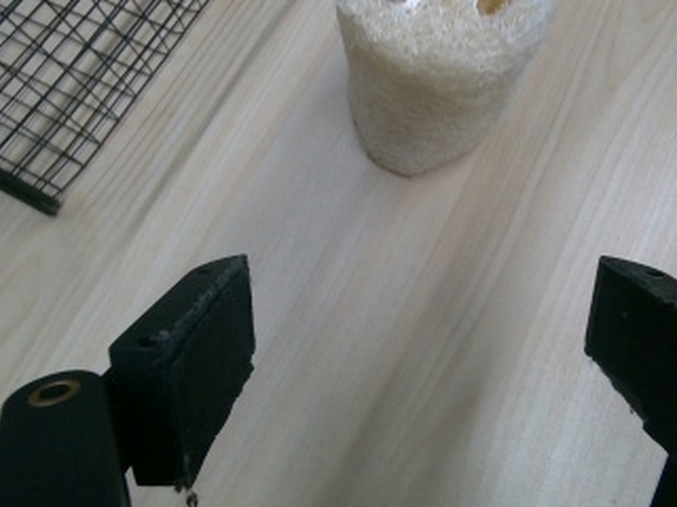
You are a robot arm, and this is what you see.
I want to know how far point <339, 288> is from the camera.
0.180 metres

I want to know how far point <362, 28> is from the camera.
0.123 metres

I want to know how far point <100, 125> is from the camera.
0.215 metres

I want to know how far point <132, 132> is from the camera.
0.211 metres

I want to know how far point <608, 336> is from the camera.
0.087 metres

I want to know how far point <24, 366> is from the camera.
0.190 metres

